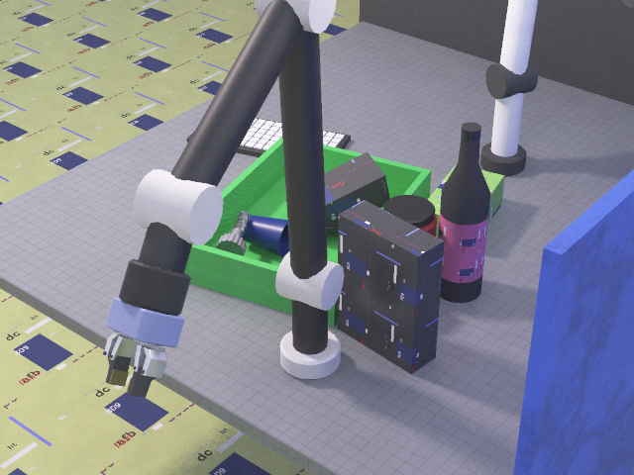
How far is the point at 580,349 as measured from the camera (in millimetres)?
1241

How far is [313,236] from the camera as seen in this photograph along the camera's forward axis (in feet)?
5.066

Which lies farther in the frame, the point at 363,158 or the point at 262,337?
the point at 363,158

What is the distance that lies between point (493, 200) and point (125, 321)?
0.948 metres

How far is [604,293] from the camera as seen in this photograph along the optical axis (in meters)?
1.239

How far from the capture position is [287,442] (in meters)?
1.563

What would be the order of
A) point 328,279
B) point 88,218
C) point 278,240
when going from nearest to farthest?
point 328,279 < point 278,240 < point 88,218

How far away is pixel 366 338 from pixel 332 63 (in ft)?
3.341

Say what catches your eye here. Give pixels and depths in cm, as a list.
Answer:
- cup (267,234): 190.2 cm

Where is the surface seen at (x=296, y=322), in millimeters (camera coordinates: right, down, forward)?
(-29, 123, 1643)

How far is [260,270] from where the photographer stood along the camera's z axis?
1.788 m

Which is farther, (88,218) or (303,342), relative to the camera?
(88,218)

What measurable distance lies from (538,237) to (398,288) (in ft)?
1.509

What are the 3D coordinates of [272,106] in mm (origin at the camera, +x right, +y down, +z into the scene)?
(-94, -279, 2407)

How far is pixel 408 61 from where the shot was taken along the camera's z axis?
2.592 metres

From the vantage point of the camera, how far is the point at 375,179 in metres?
1.920

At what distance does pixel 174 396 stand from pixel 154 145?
0.753 metres

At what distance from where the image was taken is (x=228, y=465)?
2561 mm
